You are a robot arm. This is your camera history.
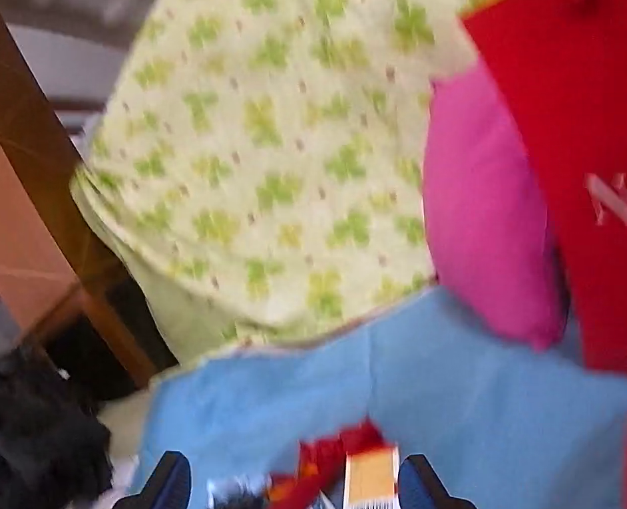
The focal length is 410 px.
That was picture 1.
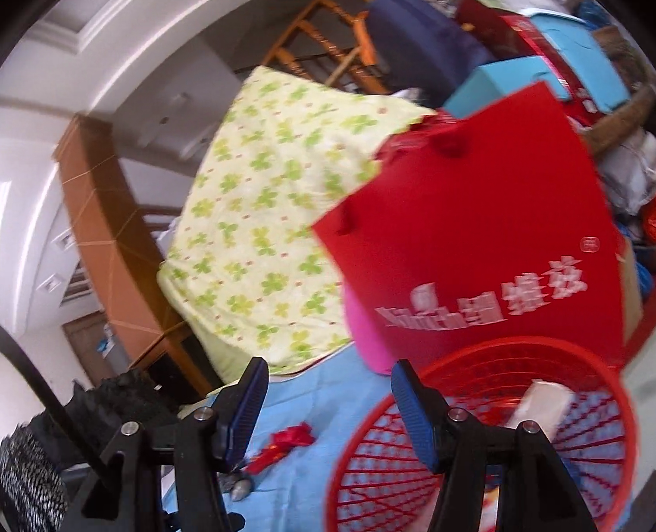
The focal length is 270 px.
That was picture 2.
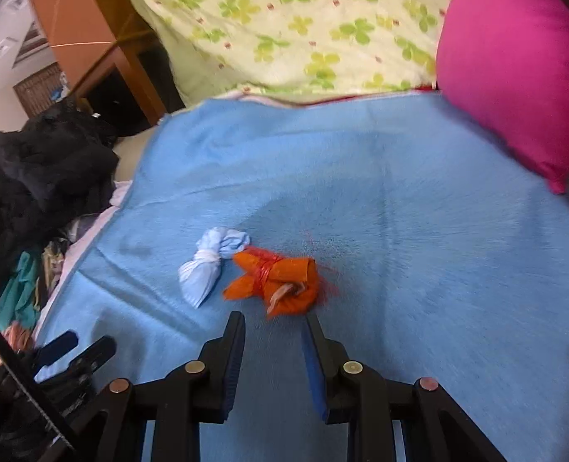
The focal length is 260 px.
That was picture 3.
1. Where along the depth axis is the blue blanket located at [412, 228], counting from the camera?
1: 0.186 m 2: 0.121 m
1
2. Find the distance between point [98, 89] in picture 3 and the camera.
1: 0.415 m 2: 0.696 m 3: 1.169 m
2
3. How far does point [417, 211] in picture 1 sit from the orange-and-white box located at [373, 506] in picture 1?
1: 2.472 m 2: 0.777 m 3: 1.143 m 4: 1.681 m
2
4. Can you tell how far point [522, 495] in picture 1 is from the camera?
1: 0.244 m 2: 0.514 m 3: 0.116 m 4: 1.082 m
1
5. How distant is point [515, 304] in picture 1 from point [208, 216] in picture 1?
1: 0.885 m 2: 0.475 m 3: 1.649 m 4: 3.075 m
1
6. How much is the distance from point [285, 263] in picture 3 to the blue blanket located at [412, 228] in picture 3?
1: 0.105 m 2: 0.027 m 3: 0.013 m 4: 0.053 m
1
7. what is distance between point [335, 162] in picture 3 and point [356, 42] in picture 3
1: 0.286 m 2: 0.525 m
2
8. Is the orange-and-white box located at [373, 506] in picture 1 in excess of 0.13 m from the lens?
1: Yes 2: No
1
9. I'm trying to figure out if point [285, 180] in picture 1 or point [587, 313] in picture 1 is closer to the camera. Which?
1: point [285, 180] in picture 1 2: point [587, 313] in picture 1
2
